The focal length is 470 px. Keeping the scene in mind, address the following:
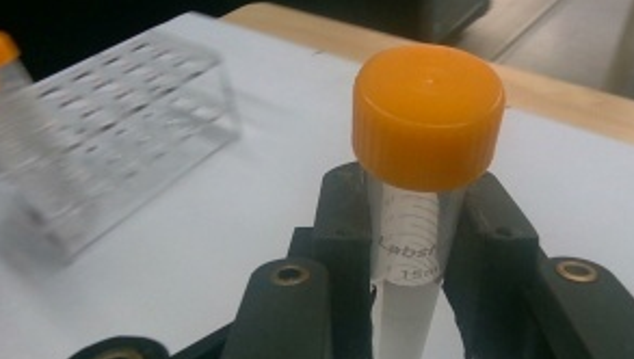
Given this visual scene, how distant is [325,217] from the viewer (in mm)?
82

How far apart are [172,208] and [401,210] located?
0.286 meters

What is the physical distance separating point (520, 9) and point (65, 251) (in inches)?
88.68

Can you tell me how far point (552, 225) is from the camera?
0.283 meters

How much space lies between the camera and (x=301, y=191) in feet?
1.097

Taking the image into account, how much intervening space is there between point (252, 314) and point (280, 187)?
0.910ft

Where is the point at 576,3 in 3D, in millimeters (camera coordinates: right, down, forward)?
(1210, -825, 2108)

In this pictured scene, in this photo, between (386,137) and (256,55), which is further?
(256,55)

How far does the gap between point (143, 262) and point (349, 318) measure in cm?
25.3

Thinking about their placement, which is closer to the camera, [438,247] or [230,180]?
[438,247]

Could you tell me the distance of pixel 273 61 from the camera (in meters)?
0.482

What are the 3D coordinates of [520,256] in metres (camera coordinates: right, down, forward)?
(0.033, 0.012, 0.073)

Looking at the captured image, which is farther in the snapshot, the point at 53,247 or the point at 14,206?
the point at 14,206

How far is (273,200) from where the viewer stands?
0.331 metres

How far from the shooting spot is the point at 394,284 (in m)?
0.088

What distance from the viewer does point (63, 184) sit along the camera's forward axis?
0.298m

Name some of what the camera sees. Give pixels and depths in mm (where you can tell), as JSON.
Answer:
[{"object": "orange cap", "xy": [429, 115], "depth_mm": 58}, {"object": "clear rack", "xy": [98, 111]}]

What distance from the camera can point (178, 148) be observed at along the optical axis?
1.237 ft
